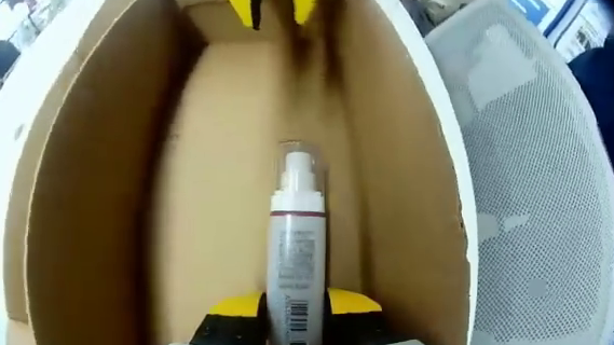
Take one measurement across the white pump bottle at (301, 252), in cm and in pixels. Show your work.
Physical size: about 2.8 cm
Edge pixels: (268, 251), (326, 253)
Size in the image = sqrt((326 - 268)^2 + (253 - 251)^2) = 58 px
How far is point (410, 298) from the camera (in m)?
0.076
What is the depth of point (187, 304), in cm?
11.2
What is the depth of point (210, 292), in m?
0.117
